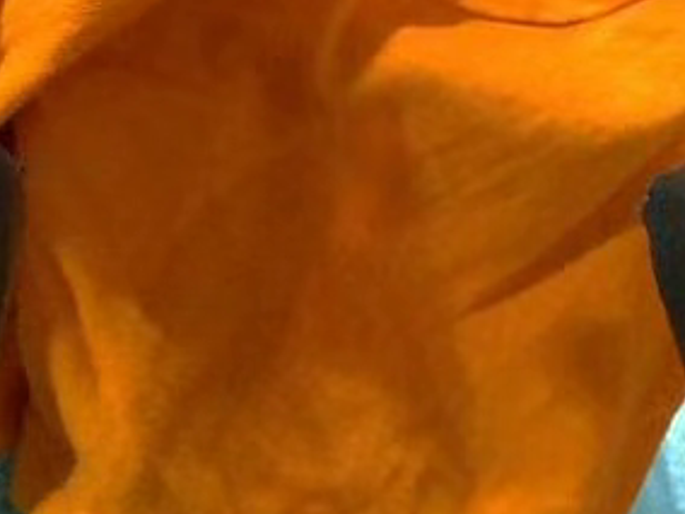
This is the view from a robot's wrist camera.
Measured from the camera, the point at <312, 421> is 15 cm away.
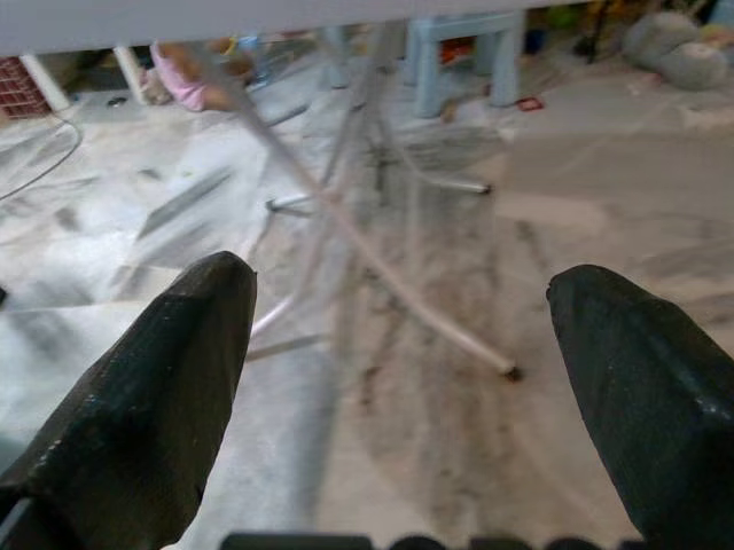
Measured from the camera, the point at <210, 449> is 8 cm away.
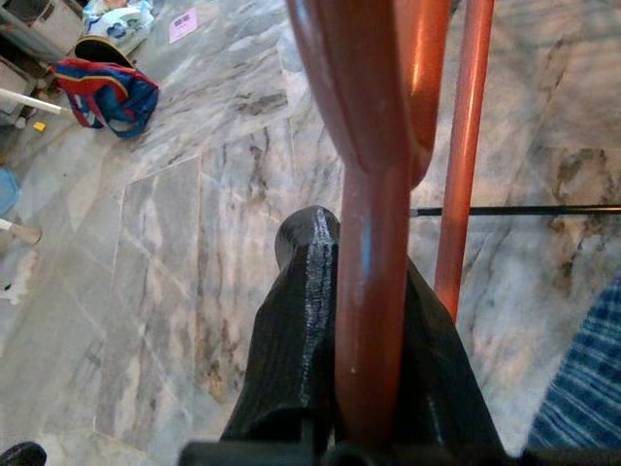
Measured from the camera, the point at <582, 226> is 73 cm away.
